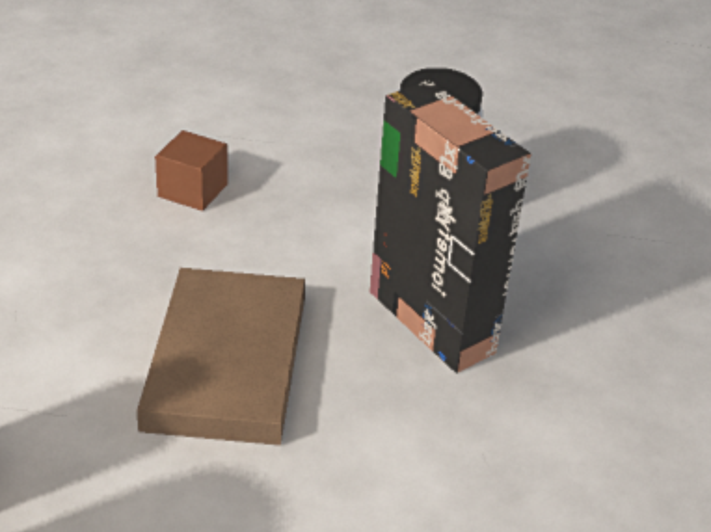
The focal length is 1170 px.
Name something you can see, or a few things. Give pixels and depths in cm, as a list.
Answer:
- box (445,222): 73.6 cm
- cube (192,170): 89.0 cm

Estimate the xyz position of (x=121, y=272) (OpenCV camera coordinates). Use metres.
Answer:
(-0.171, 0.005, 0.853)

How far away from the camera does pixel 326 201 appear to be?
932mm

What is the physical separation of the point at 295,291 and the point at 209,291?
5.9cm

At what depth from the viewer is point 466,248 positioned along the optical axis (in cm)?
72.8

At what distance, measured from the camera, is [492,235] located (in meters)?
0.724

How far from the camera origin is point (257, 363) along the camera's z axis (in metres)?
0.760

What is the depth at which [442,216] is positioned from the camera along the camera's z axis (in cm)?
73.8

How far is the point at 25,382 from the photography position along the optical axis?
2.512ft

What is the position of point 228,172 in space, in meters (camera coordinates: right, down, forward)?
(-0.102, -0.075, 0.933)

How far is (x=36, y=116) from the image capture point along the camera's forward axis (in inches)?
39.50

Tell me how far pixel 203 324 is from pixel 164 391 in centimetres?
6.5

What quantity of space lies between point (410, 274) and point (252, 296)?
0.111m

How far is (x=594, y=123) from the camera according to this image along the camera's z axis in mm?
1041
